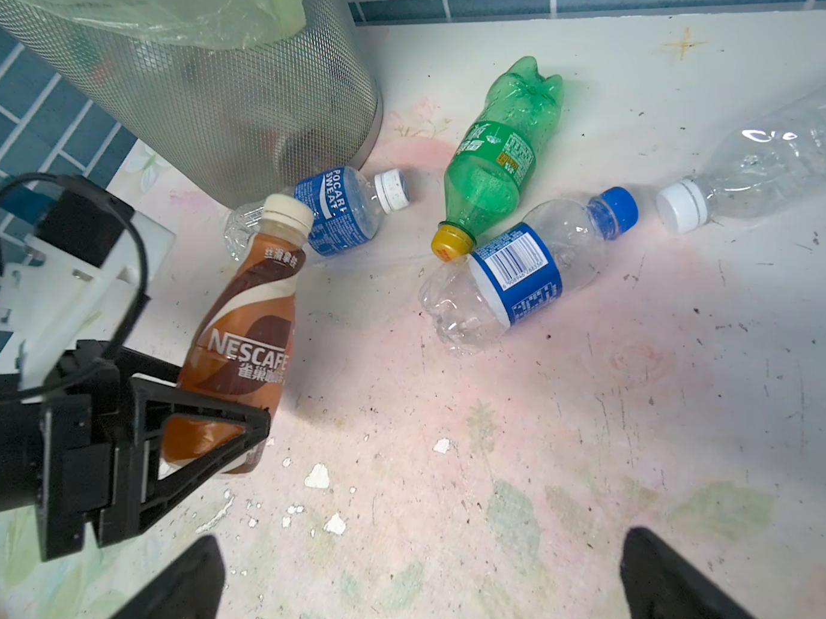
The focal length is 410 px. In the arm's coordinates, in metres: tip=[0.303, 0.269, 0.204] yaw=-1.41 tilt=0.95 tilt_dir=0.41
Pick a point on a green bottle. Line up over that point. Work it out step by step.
Green bottle: pixel (493, 162)
Where the gripper would land: (514, 536)
Error right in the image ≈ 0.020 m (measured in the arm's xy plane; from this camera angle, the point appears left of the landing spot)
Error up in the image ≈ 0.227 m
Image right, in the arm's axes = (cos(yaw), sin(yaw)) = (cos(-1.41), sin(-1.41)) = (0.160, -0.987)
Image up, in the arm's axes = (-sin(yaw), cos(yaw)) = (0.987, 0.160)
Move = error right · image right + error up · image up = 0.020 · (0.160, -0.987) + 0.227 · (0.987, 0.160) = (0.227, 0.017) m
Goal = tip + move = (0.303, 0.269) + (0.227, 0.017) = (0.530, 0.286) m
Distance to move = √(0.227² + 0.017²) = 0.228 m
Lined up before moving (within 0.02 m)? 0.228 ≥ 0.02, so no
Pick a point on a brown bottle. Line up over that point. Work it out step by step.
Brown bottle: pixel (237, 362)
Where the gripper would land: (514, 536)
Error right in the image ≈ -0.134 m
Error up in the image ≈ 0.088 m
Image right, in the arm's axes = (cos(yaw), sin(yaw)) = (cos(-1.41), sin(-1.41)) = (0.160, -0.987)
Image up, in the arm's axes = (-sin(yaw), cos(yaw)) = (0.987, 0.160)
Move = error right · image right + error up · image up = -0.134 · (0.160, -0.987) + 0.088 · (0.987, 0.160) = (0.065, 0.146) m
Goal = tip + move = (0.303, 0.269) + (0.065, 0.146) = (0.368, 0.415) m
Distance to move = √(0.065² + 0.146²) = 0.160 m
Lined up before moving (within 0.02 m)? 0.160 ≥ 0.02, so no
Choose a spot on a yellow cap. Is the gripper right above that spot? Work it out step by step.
Yellow cap: pixel (453, 242)
Where the gripper would land: (514, 536)
Error right in the image ≈ -0.017 m
Error up in the image ≈ 0.182 m
Image right, in the arm's axes = (cos(yaw), sin(yaw)) = (cos(-1.41), sin(-1.41)) = (0.160, -0.987)
Image up, in the arm's axes = (-sin(yaw), cos(yaw)) = (0.987, 0.160)
Move = error right · image right + error up · image up = -0.017 · (0.160, -0.987) + 0.182 · (0.987, 0.160) = (0.177, 0.046) m
Goal = tip + move = (0.303, 0.269) + (0.177, 0.046) = (0.480, 0.315) m
Distance to move = √(0.177² + 0.046²) = 0.183 m
Lined up (within 0.02 m)? 0.183 ≥ 0.02, so no
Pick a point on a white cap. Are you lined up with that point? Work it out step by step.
White cap: pixel (681, 205)
Where the gripper would land: (514, 536)
Error right in the image ≈ 0.134 m
Error up in the image ≈ 0.185 m
Image right, in the arm's axes = (cos(yaw), sin(yaw)) = (cos(-1.41), sin(-1.41)) = (0.160, -0.987)
Image up, in the arm's axes = (-sin(yaw), cos(yaw)) = (0.987, 0.160)
Move = error right · image right + error up · image up = 0.134 · (0.160, -0.987) + 0.185 · (0.987, 0.160) = (0.204, -0.103) m
Goal = tip + move = (0.303, 0.269) + (0.204, -0.103) = (0.507, 0.166) m
Distance to move = √(0.204² + (-0.103)²) = 0.229 m
Lined up (within 0.02 m)? 0.229 ≥ 0.02, so no
